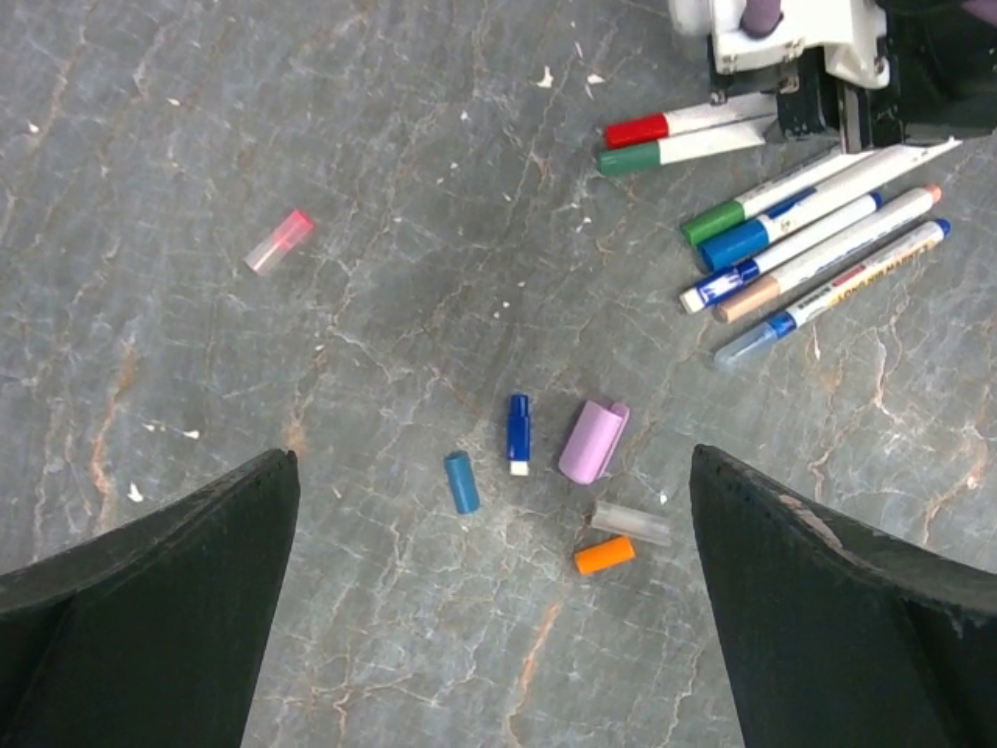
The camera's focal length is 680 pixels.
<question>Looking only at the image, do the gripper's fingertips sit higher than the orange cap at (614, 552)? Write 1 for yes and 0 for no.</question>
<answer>1.</answer>
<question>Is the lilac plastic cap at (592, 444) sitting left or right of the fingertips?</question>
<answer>That's right.</answer>
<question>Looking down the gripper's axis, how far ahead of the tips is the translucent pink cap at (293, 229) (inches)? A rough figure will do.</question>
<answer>Looks like 8 in.</answer>
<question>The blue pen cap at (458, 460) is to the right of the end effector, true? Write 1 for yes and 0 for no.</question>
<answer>0</answer>
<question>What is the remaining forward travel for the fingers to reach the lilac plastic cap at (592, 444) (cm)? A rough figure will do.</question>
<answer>Still 11 cm.</answer>
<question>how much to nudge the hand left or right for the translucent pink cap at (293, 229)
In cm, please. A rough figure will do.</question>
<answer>Looks like 10 cm left.</answer>
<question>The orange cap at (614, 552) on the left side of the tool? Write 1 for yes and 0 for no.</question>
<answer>0</answer>
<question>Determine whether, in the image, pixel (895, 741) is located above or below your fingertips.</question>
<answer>Pixel (895, 741) appears below the fingertips in the image.</answer>
